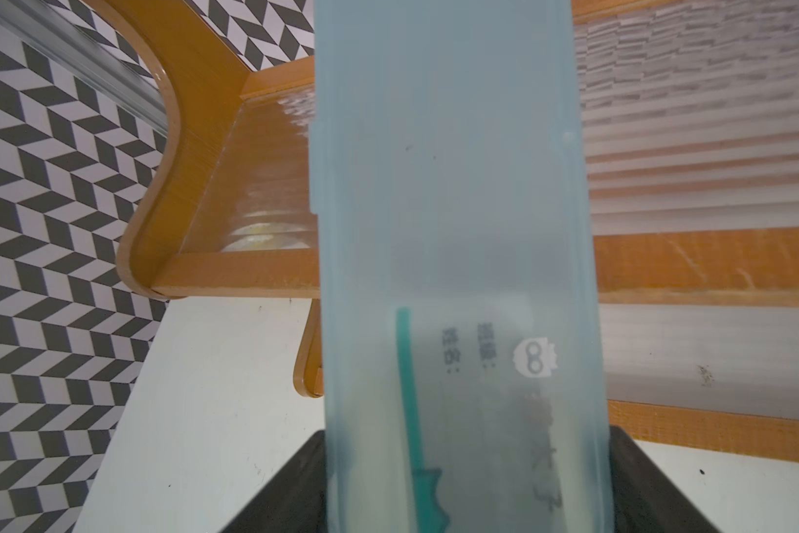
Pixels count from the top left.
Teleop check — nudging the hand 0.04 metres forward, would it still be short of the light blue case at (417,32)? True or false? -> True.
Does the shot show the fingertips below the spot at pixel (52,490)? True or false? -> False.
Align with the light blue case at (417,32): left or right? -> Left, that's it.
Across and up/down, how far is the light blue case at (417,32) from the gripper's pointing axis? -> Move the gripper 0.011 metres left and 0.098 metres up.
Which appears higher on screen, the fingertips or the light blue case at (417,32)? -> In the frame, the light blue case at (417,32) appears higher than the fingertips.
